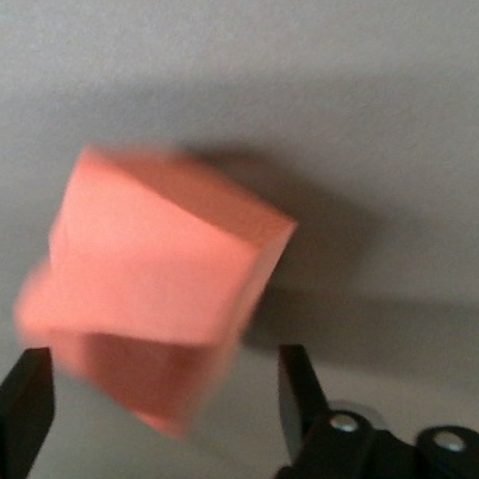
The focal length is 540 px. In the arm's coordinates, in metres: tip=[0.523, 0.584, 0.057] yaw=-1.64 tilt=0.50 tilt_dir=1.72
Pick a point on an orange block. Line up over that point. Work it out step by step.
Orange block: pixel (143, 296)
Going straight down, the gripper lands at: (165, 368)
Error right in the picture ≈ 0.000 m
Error up in the picture ≈ 0.029 m
Picture right, in the arm's axes = (cos(yaw), sin(yaw)) = (cos(-1.64), sin(-1.64)) = (-0.069, -0.998)
Picture up, in the arm's axes = (-sin(yaw), cos(yaw)) = (0.998, -0.069)
Move = error right × picture right + error up × picture up = 0.000 × (-0.069, -0.998) + 0.029 × (0.998, -0.069) = (0.029, -0.002) m
Target = tip + move = (0.523, 0.584) + (0.029, -0.002) = (0.552, 0.582) m
Distance to move = √(0.029² + (-0.002)²) = 0.029 m
Lined up before moving (within 0.02 m)? 0.029 ≥ 0.02, so no
